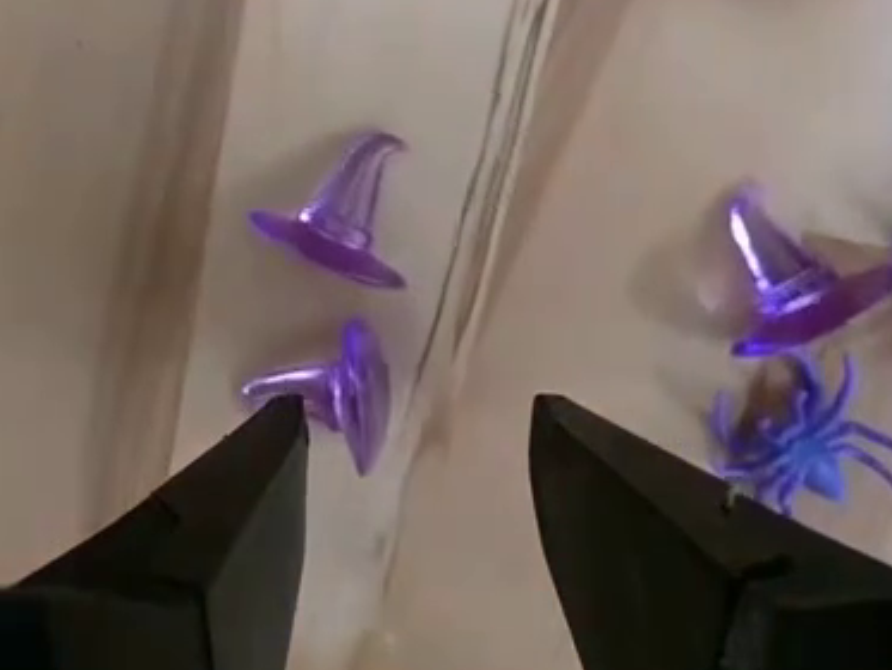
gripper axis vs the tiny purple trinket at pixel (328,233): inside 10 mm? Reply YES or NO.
NO
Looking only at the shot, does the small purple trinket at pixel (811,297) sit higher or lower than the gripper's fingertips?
Higher
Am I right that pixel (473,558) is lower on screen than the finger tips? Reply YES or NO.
YES
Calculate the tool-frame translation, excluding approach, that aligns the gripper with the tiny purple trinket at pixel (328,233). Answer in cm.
Left 1.5 cm, up 2.3 cm
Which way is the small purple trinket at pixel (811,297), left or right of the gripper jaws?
Right
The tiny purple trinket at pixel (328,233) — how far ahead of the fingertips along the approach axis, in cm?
1.7 cm
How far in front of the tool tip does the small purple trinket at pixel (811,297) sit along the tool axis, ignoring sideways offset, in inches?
0.5 in
